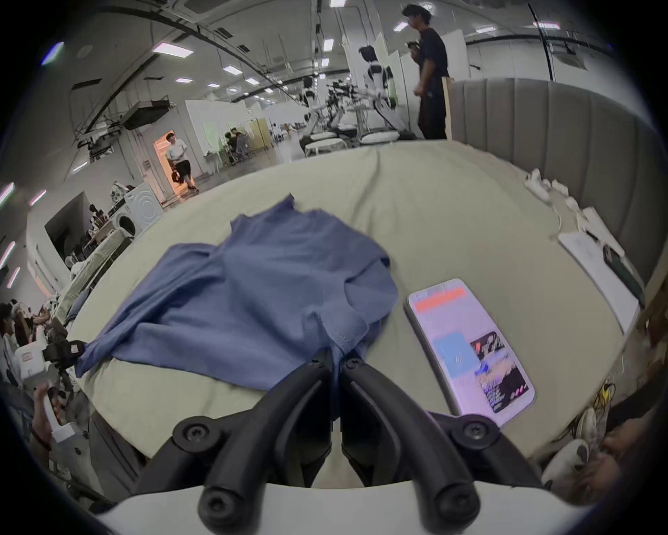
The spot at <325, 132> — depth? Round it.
327 centimeters
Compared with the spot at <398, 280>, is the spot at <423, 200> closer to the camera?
no
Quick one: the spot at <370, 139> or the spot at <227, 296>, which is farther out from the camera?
the spot at <370, 139>
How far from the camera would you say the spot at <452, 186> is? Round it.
36 centimeters
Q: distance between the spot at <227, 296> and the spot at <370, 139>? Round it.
248 centimeters
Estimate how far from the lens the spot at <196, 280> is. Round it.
26 centimeters
